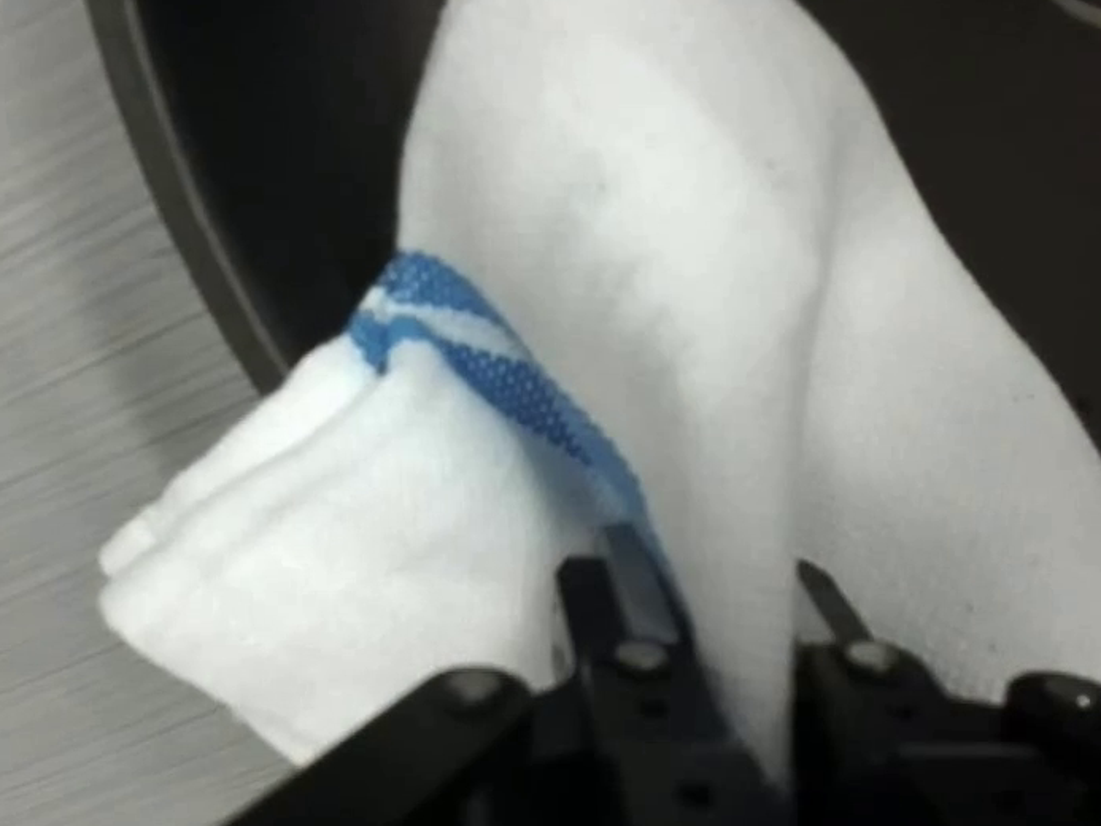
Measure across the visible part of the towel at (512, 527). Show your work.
Real size ~ 12.6 cm
Edge pixels: (230, 709), (948, 247)
Apparent size = sqrt((948 - 230)**2 + (709 - 247)**2) = 854 px
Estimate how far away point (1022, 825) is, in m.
0.096
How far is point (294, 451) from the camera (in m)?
0.173
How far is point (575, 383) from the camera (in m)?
0.152
